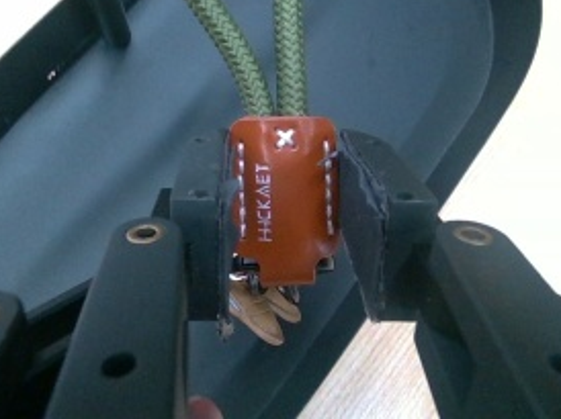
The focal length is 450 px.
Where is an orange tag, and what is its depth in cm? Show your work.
Position in the image: (283, 148)
Opposite edges: (282, 118), (287, 286)
Size in pixels = sqrt((287 - 282)^2 + (286 - 118)^2) = 168 px
Physical size: about 3.8 cm
Distance from the camera = focal length * physical size / size in pixels = 450 * 3.8 / 168 = 10.2 cm
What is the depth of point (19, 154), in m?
0.177
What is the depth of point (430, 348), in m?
0.076
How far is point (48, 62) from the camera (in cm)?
17.4
